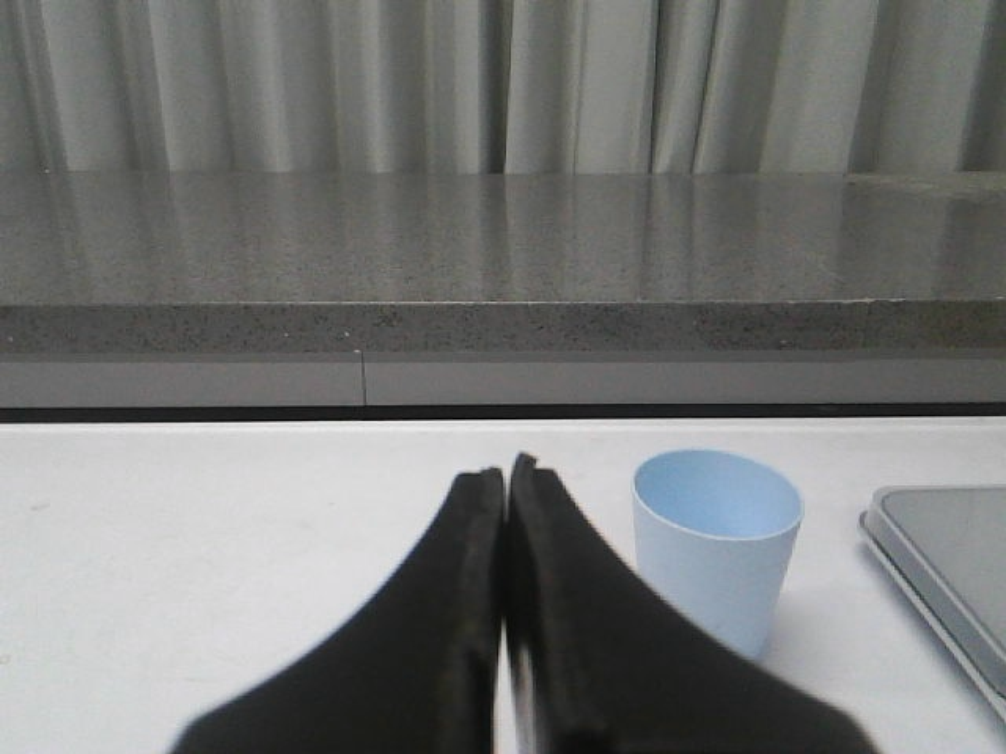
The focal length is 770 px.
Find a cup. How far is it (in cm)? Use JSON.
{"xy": [717, 517], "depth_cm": 39.4}
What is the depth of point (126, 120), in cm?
111.0
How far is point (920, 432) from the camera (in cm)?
58.0
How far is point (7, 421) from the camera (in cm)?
59.3
